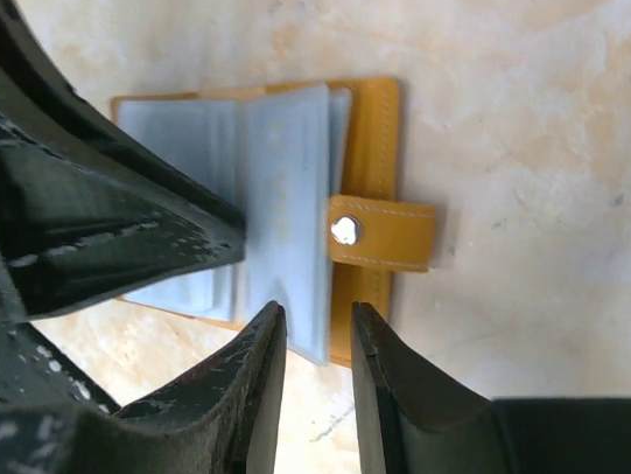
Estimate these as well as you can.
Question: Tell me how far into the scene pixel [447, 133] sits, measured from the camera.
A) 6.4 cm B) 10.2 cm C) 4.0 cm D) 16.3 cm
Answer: D)

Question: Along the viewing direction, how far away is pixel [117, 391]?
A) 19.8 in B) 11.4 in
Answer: B)

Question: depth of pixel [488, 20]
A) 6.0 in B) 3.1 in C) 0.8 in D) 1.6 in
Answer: A)

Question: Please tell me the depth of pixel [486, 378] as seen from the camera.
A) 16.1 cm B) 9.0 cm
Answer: A)

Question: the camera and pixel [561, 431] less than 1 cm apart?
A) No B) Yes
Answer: A)

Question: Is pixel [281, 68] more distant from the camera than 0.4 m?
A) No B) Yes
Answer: A)

